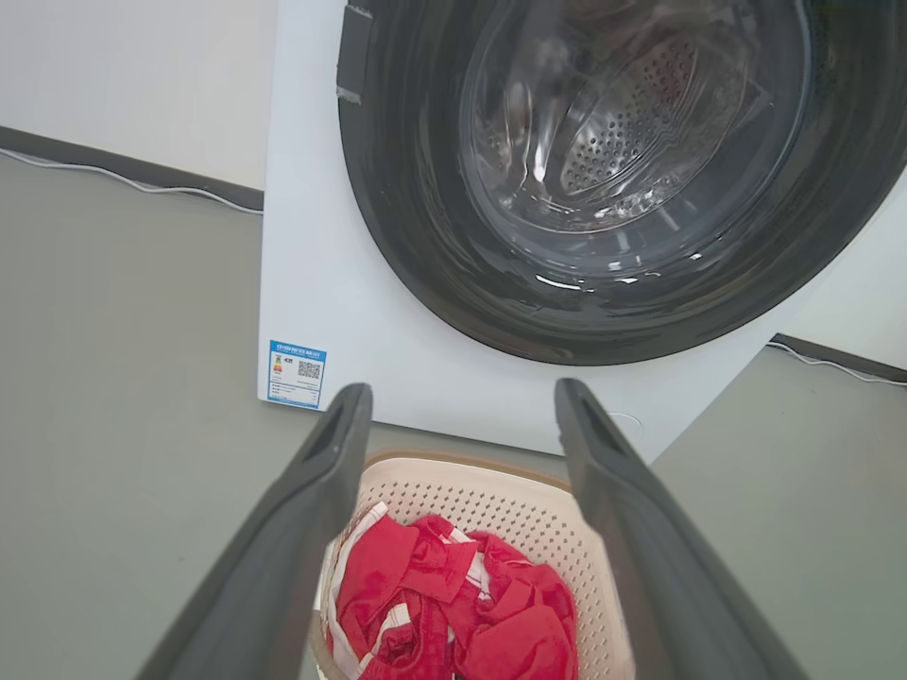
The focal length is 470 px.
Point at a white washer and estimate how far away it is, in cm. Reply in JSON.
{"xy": [351, 331], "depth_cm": 56.7}
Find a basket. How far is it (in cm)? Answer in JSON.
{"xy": [498, 499], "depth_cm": 56.8}
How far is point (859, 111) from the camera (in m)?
0.397
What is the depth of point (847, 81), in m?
0.384
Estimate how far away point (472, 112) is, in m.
0.431
